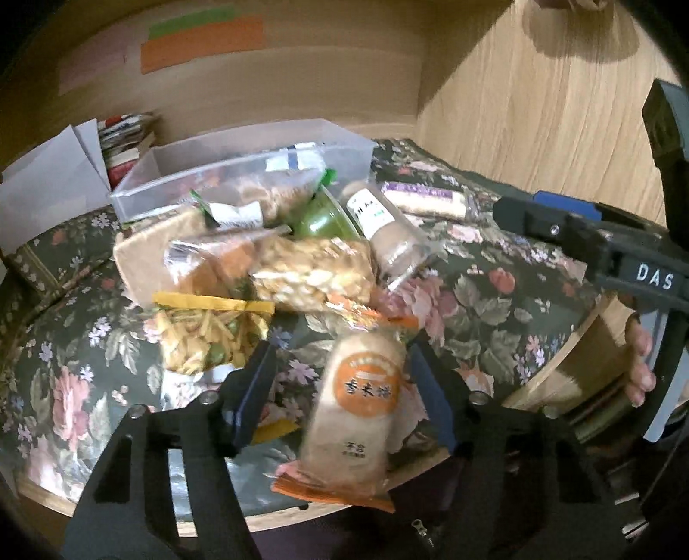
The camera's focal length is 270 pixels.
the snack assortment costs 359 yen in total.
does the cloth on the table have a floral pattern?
yes, it's a dark cloth printed with flowers and leaves.
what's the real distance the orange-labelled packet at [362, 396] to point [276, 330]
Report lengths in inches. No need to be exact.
3
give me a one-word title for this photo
snacks
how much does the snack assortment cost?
it costs 359 yen.
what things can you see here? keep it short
packaged snacks, plastic tub, patterned cloth, papers, black gripper parts
